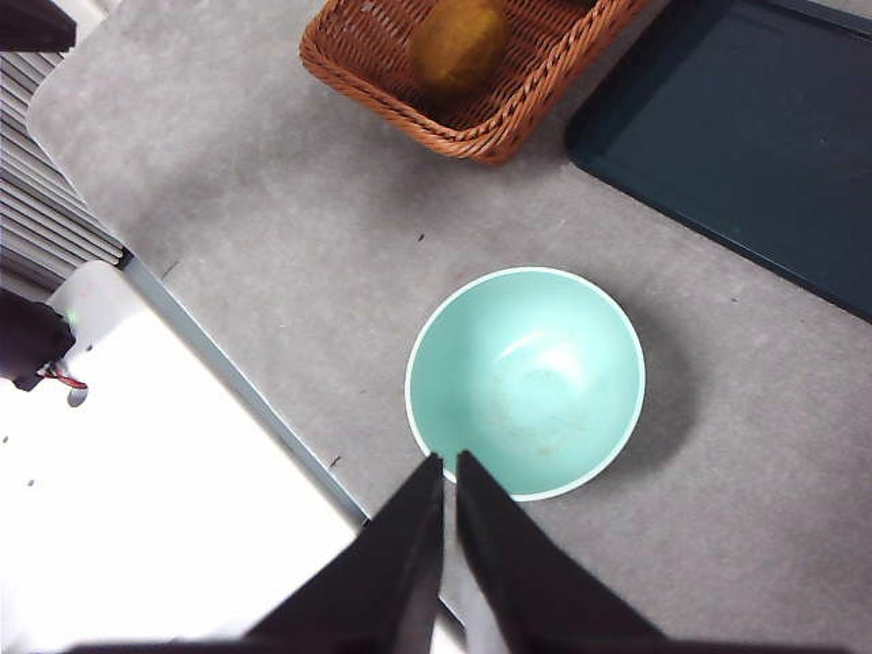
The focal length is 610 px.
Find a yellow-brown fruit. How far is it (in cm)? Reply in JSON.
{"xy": [462, 42], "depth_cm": 39.8}
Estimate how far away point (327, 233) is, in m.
0.45
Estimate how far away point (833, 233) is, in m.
0.33
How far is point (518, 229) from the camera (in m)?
0.40
